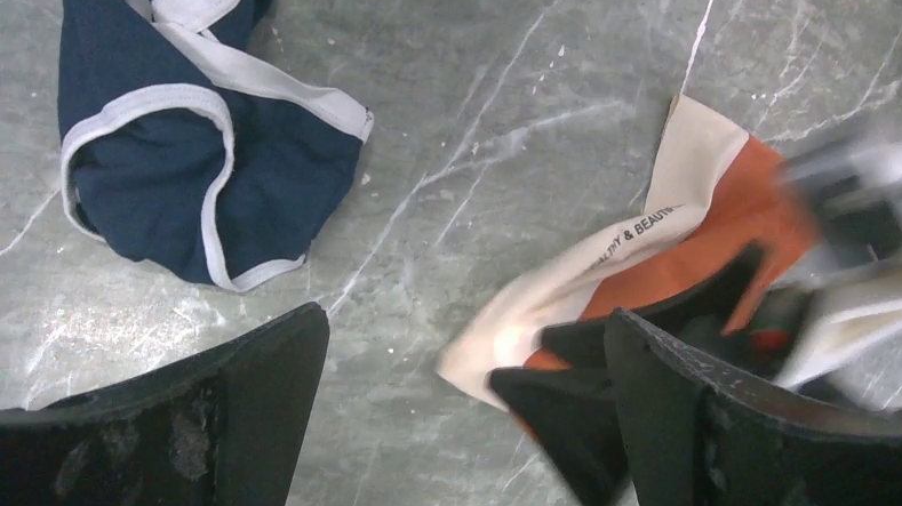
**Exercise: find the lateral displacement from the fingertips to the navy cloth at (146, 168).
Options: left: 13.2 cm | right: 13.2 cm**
left: 13.2 cm

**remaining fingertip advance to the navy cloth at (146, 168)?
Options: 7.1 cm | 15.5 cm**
7.1 cm

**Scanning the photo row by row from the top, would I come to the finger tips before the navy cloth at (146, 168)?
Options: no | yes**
no

